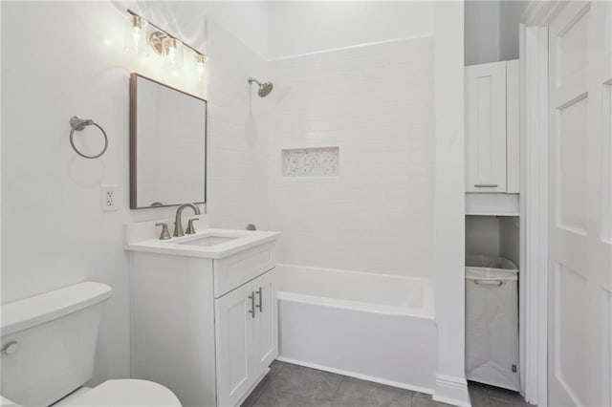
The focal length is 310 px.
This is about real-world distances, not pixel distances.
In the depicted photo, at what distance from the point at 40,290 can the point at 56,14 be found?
1.14m

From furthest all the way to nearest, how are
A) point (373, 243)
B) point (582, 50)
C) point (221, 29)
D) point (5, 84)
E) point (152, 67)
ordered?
point (373, 243) → point (221, 29) → point (152, 67) → point (582, 50) → point (5, 84)

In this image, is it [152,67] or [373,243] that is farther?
[373,243]

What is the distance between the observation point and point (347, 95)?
9.14 feet

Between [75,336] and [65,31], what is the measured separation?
49.7 inches

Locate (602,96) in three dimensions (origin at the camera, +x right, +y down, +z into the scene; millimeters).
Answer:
(1138, -412, 1178)

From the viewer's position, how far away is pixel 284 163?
3.07 meters

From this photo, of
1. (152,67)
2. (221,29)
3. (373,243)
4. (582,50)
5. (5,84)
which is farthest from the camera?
(373,243)

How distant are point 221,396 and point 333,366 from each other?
856 millimetres

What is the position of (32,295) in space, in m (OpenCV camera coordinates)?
(-1.07, 0.36, 1.21)

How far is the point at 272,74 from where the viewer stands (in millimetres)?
3045

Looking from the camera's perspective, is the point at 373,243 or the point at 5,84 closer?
the point at 5,84

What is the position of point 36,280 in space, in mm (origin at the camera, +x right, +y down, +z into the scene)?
(-1072, 306, 1224)

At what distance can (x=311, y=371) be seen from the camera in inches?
81.5

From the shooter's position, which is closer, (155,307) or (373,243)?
(155,307)

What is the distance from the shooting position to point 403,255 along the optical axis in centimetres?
265

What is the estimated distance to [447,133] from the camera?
178 cm

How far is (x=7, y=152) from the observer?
113cm

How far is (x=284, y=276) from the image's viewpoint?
9.85ft

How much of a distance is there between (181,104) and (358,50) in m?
1.67

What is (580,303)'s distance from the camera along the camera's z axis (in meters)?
1.38

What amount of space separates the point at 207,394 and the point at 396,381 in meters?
1.15

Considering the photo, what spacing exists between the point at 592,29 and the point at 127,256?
235cm
